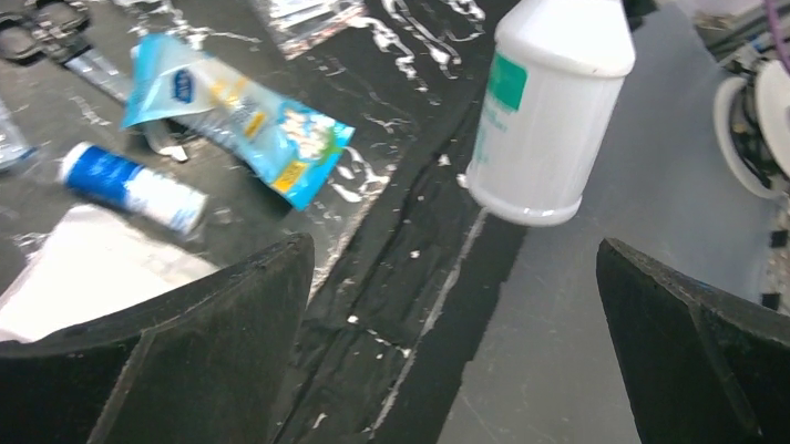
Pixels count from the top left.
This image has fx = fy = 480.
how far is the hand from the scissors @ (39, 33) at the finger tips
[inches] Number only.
14.0
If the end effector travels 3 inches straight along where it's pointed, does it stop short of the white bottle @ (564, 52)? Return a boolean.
False
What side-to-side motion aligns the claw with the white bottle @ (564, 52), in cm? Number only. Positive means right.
+3.2
